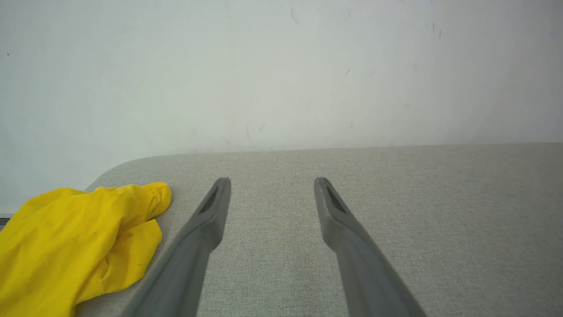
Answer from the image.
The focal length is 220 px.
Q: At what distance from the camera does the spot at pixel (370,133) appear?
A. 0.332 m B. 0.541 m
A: B
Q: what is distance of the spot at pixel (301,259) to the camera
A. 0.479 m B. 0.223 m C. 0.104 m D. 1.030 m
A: B
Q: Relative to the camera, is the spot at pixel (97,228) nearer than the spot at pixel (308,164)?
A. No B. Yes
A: B
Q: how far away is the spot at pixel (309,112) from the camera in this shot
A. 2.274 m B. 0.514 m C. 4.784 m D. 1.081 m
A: B
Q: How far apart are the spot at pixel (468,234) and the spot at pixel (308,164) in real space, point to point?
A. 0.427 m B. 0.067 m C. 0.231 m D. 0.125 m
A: C
